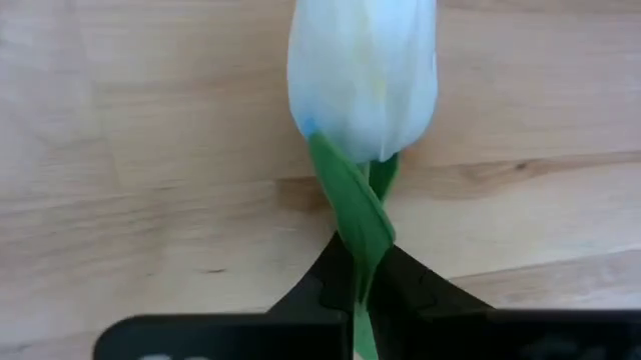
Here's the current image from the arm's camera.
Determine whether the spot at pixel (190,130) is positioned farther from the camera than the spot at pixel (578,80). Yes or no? No.
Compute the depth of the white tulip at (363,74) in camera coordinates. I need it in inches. 3.3 inches.
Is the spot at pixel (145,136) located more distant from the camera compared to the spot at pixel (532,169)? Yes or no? No.
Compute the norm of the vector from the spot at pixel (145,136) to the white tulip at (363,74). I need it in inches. 2.5 inches.
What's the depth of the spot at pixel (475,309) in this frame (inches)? 2.2 inches.
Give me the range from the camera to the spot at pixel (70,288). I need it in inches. 4.1 inches.
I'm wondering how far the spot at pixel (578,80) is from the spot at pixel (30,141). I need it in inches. 6.9 inches.
